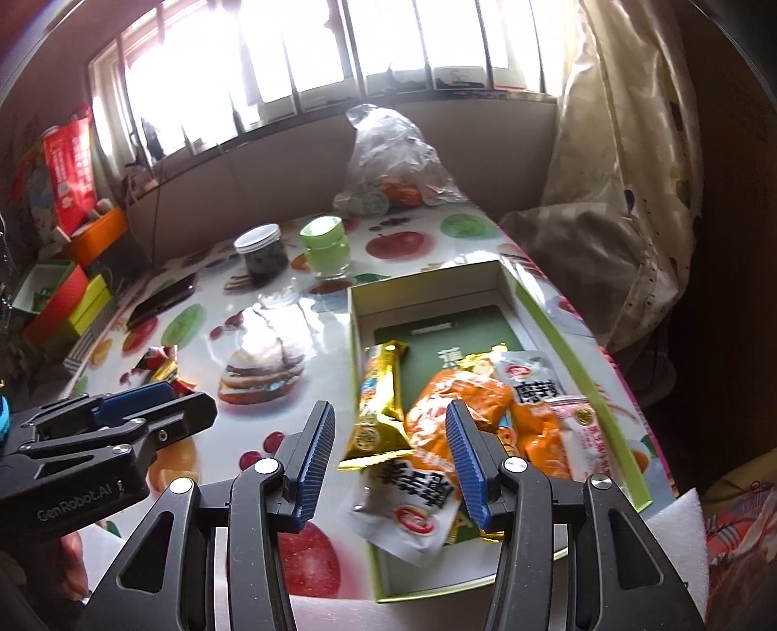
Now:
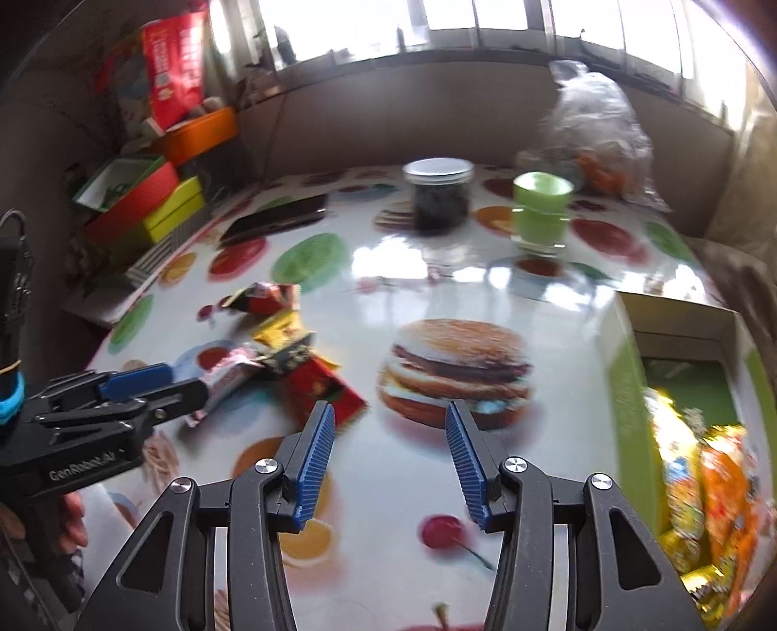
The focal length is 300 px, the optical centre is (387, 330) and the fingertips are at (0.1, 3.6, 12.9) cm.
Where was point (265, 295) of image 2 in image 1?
[156, 355]
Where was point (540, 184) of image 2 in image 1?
[317, 228]
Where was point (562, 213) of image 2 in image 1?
[341, 242]
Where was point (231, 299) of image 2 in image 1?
[137, 363]
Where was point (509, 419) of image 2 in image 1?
[287, 390]
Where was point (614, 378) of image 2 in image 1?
[353, 350]
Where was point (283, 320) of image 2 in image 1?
[167, 368]
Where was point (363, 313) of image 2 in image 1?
[213, 352]
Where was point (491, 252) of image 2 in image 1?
[297, 288]
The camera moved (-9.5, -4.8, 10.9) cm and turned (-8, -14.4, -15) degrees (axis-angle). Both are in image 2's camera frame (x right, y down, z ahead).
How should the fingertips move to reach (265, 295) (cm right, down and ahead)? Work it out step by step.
Same point in image 1: (156, 355)
Lens distortion: too large to triangulate
Depth ≈ 23.4 cm
Right of the camera ≈ -10.2 cm
Down from the camera ≈ -2.9 cm
From the fingertips = (right, down, depth) − fingertips = (-10.2, -2.9, 23.4) − (0.1, 3.6, 12.9) = (-10.3, -6.5, 10.5) cm
Would closing now pinch that exact spot? no
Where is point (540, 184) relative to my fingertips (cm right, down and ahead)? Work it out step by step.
Same point in image 1: (317, 228)
Lens distortion: too large to triangulate
Depth ≈ 21.6 cm
Right of the camera ≈ 13.5 cm
Down from the camera ≈ -12.8 cm
From the fingertips = (right, down, depth) − fingertips = (13.5, -12.8, 21.6) − (0.1, 3.6, 12.9) = (13.4, -16.4, 8.7) cm
Would closing now pinch that exact spot? no
